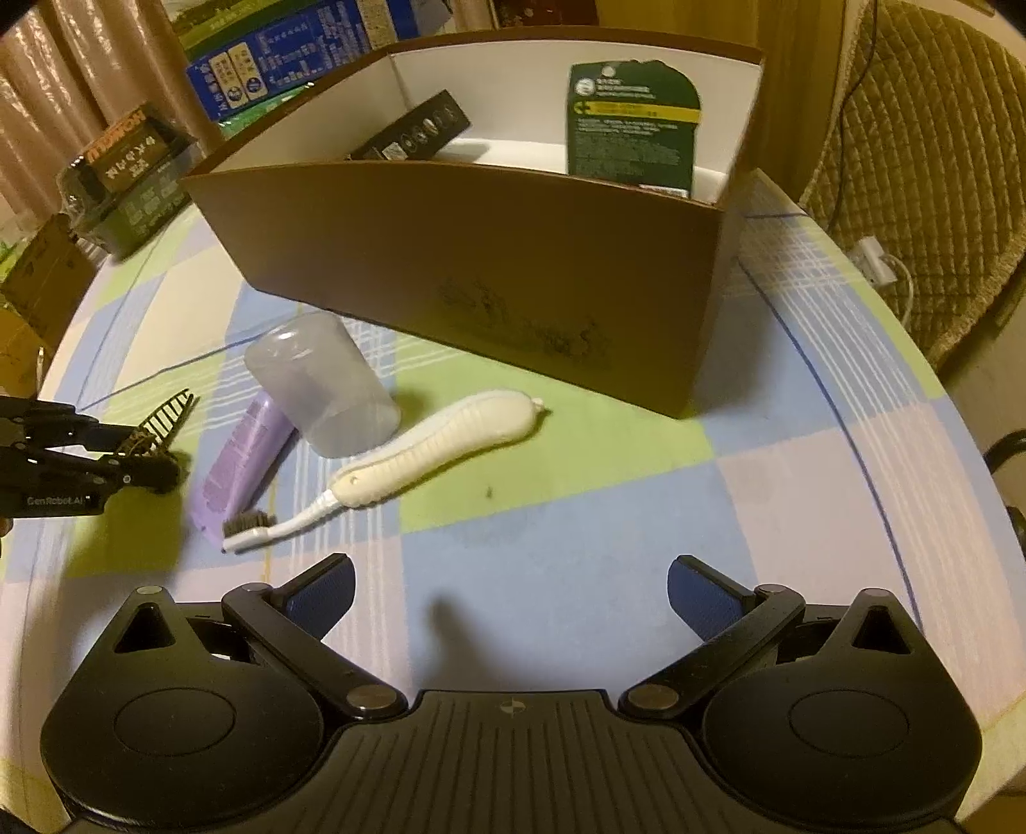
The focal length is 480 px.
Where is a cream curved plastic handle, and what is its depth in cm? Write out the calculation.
Position in the image: (489, 418)
Opposite edges: (330, 488), (537, 399)
Span in the image = √((537 - 330)² + (488 - 399)²) = 225 px
Actual span ≈ 10.8 cm
Distance = focal length · actual span / span in the image = 480 · 10.8 / 225 = 23.0 cm
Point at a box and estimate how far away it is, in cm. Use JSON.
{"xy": [593, 285], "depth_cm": 17.1}
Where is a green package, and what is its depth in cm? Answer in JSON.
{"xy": [632, 114], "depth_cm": 25.5}
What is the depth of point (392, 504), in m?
0.220
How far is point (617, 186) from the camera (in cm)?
12.8
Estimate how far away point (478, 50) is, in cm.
30.6
